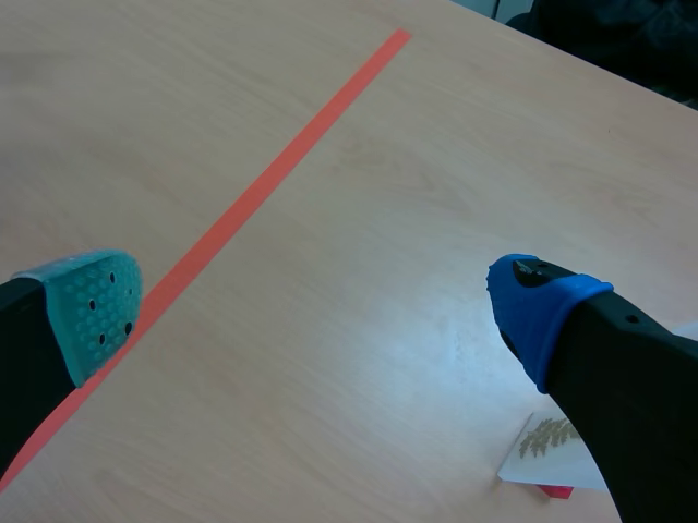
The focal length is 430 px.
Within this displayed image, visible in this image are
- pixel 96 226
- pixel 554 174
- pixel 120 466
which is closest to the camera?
pixel 120 466

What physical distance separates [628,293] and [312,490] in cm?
31.8

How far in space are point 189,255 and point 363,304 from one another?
0.489ft

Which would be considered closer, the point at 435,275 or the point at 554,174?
the point at 435,275

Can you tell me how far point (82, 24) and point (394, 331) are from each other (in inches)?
18.55

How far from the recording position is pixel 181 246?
1.157 ft

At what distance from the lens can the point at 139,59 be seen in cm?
44.4

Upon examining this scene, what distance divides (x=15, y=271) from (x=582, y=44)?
30.90 inches

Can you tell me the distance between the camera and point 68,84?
1.374 ft

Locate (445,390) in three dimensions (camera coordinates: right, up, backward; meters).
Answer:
(0.068, -0.100, -0.325)

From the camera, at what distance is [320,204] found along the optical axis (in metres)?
0.387

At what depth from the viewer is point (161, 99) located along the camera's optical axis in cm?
42.3

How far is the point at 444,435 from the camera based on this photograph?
311 millimetres

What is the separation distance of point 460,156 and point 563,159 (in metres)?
0.113

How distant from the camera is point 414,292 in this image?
0.359 m

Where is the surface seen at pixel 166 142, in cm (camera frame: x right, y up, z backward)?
(-17.8, 11.1, -39.9)

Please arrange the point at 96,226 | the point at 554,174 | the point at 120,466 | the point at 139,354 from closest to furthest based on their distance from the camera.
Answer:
the point at 120,466 < the point at 139,354 < the point at 96,226 < the point at 554,174

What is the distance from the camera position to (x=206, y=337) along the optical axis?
1.055 feet

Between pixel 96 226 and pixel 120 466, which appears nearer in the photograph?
pixel 120 466

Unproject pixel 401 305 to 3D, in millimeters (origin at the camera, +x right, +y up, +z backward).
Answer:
(38, -38, -352)

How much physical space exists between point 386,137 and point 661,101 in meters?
0.350

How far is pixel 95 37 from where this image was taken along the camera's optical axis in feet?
1.485

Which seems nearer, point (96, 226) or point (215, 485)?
point (215, 485)
